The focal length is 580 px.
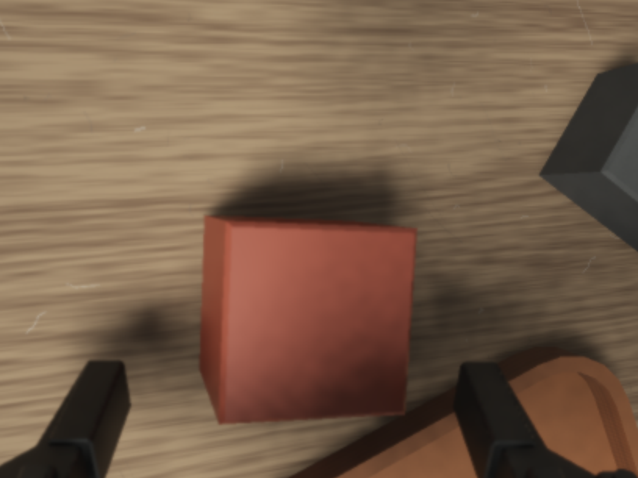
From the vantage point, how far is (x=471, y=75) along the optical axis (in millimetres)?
200

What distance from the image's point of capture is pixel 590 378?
21.3cm

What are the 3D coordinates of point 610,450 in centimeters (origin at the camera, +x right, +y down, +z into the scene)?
(11.2, 8.1, 22.6)

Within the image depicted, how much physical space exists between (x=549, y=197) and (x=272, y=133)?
0.340ft

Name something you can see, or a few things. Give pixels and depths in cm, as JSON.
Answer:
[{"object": "block", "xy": [305, 317], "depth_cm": 13.8}]

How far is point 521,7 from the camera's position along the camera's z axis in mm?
204

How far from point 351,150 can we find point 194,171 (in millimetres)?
50

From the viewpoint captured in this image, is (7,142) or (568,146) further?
(568,146)

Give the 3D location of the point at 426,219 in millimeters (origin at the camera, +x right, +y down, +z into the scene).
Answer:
(36, -7, 199)

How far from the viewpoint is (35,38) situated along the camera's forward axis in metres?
0.16

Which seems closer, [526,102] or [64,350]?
[64,350]

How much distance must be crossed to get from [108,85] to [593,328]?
0.623ft

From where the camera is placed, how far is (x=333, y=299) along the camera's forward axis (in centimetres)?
14.0

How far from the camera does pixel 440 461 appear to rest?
20.4 centimetres

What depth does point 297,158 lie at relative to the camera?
7.24 inches

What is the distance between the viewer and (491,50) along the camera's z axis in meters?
0.20

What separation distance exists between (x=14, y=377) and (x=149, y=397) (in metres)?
0.04

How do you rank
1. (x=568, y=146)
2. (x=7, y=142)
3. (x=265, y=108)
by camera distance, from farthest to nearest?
1. (x=568, y=146)
2. (x=265, y=108)
3. (x=7, y=142)
